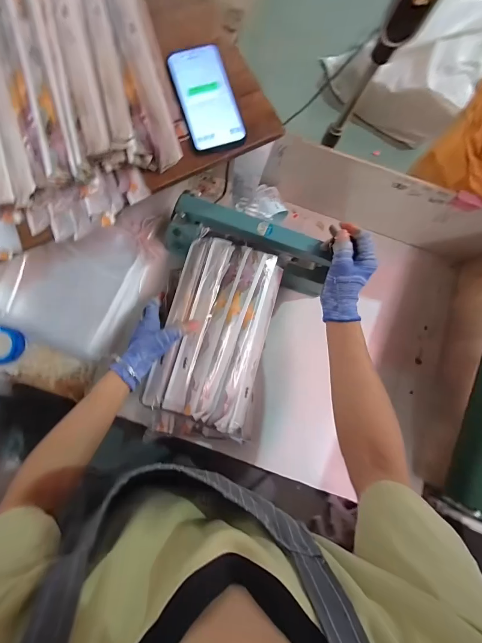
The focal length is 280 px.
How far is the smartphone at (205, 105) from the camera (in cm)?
41.0
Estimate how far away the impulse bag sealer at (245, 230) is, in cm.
49.2
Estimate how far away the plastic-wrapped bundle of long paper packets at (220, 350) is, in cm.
44.6
